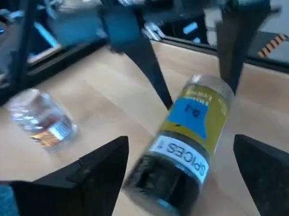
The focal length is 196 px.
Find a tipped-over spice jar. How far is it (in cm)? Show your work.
Pixel: (182, 137)
Endpoints: (159, 129), (209, 160)
Apparent size = √((209 - 159)² + (160 - 129)²) = 59 px
Physical size ≈ 3.7 cm
Depth = focal length × physical size / apparent size = 196 × 3.7 / 59 = 12.3 cm
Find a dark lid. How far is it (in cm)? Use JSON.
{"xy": [160, 183], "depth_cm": 10.3}
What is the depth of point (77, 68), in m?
0.356
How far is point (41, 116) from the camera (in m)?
0.188
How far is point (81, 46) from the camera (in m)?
0.382
